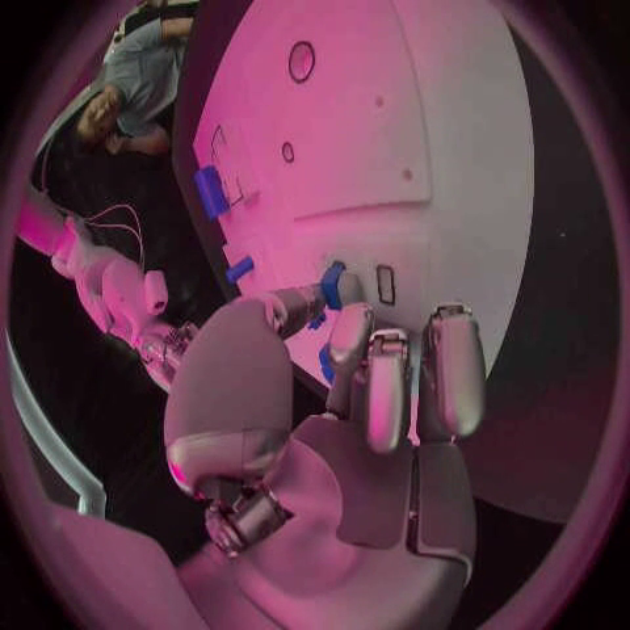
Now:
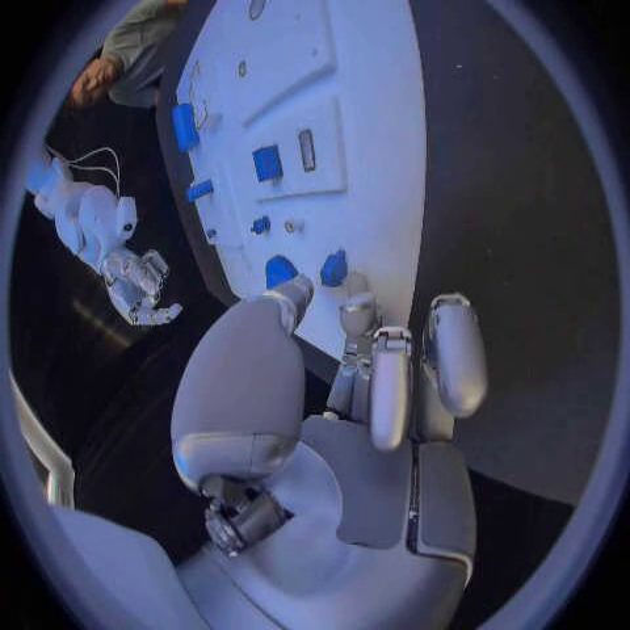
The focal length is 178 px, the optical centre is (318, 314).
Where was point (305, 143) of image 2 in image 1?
[383, 277]
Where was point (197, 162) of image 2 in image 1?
[230, 228]
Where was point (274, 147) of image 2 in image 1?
[342, 265]
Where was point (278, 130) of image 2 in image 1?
[347, 245]
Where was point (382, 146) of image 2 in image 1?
[471, 301]
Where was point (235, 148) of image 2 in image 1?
[282, 237]
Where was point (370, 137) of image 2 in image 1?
[460, 289]
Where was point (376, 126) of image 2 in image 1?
[468, 281]
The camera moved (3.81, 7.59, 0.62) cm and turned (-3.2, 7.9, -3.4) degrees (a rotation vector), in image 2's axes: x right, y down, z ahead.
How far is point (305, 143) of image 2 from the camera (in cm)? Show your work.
Match in image 1: (383, 277)
Lens distortion: small
With the camera's turn undone = (383, 277) rotated by (3.2, -7.9, 3.4) degrees = (359, 271)
Shift in y = 271 - 143 = 128 px
Pixels from centre = 271 - 314 = -43 px
Depth = (focal length * move down - pixels from centre * move ahead) / shift = (178 * 7.59 - (-43) * 0.62) / 128 = (1351.02 - (-26.66)) / 128 = 1377.68 / 128 = 10.8 cm
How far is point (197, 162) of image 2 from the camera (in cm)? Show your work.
Match in image 1: (230, 228)
Lens distortion: too large to triangulate
Estimated depth ≈ 22.3 cm
